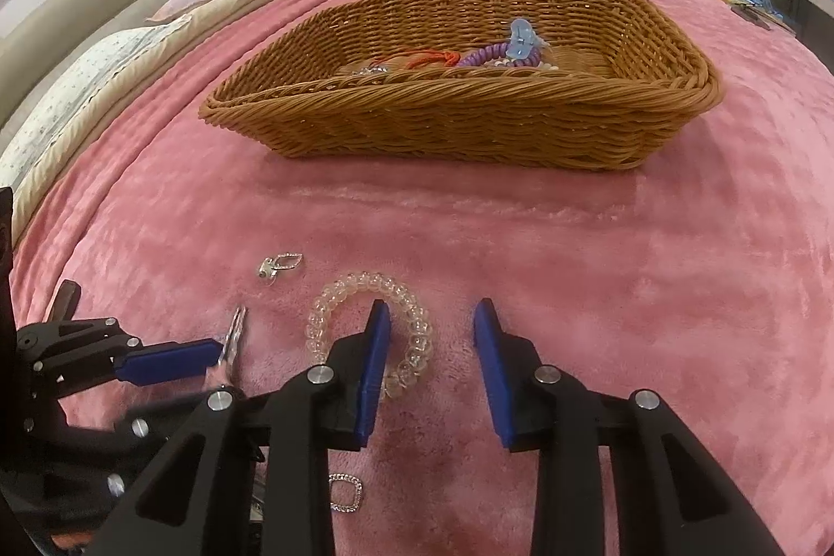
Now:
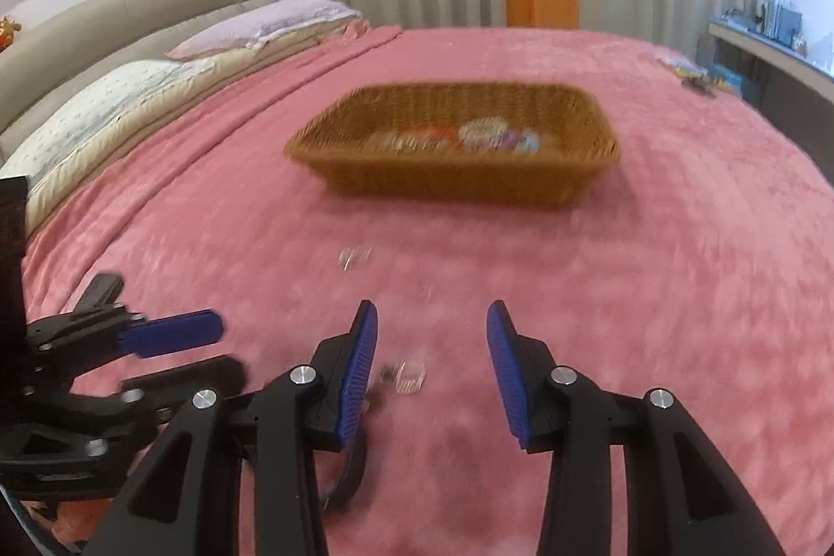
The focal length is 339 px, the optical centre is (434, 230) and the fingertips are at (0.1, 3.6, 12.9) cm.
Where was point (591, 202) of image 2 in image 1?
[662, 164]
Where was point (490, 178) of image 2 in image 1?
[498, 122]
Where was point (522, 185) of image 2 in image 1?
[552, 132]
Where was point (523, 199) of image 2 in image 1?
[554, 159]
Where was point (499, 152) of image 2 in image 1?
[513, 72]
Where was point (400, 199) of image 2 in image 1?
[359, 162]
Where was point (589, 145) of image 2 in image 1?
[655, 63]
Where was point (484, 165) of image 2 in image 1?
[487, 94]
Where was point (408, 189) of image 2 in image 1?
[370, 147]
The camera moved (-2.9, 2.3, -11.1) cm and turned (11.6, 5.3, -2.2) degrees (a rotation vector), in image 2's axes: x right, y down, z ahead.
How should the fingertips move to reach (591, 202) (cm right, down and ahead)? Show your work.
In image 1: (662, 164)
Lens distortion: too large to triangulate
Estimated depth ≈ 27.4 cm
Right of the camera ≈ 13.8 cm
Down from the camera ≈ -2.4 cm
From the fingertips = (right, down, depth) - fingertips = (13.8, -2.4, 27.4) - (0.1, 3.6, 12.9) = (13.7, -6.0, 14.5) cm
Between the fingers? no
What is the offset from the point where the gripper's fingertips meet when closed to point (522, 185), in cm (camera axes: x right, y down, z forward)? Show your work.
In image 1: (552, 132)
Lens distortion: too large to triangulate
Estimated depth ≈ 25.2 cm
Right of the camera ≈ 6.8 cm
Down from the camera ≈ -3.5 cm
From the fingertips = (right, down, depth) - fingertips = (6.8, -3.5, 25.2) - (0.1, 3.6, 12.9) = (6.7, -7.1, 12.3) cm
Between the fingers? no
